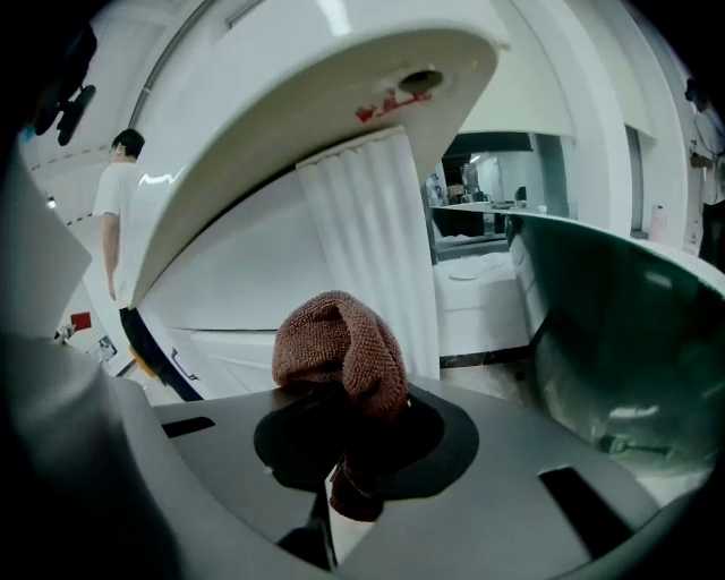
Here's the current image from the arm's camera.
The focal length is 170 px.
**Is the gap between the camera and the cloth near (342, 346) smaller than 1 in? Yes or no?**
No.

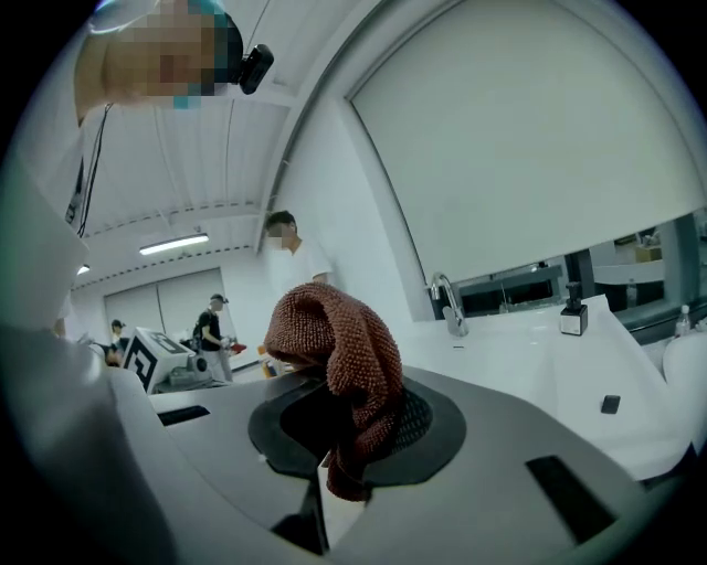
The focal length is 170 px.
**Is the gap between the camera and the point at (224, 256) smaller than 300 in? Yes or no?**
Yes.

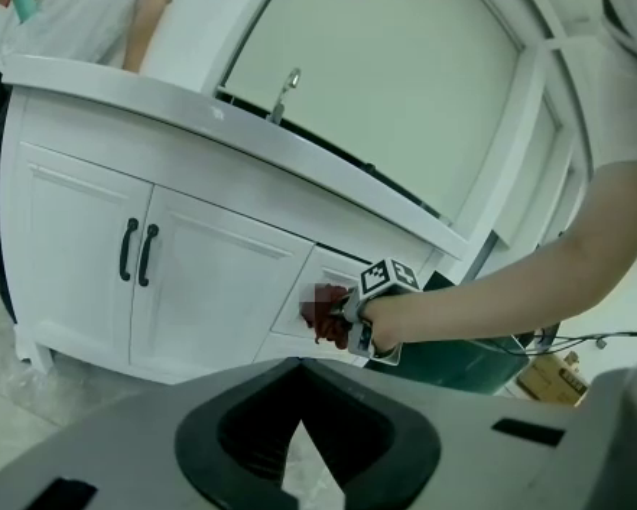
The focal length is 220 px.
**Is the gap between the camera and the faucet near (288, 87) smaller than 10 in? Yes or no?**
No.

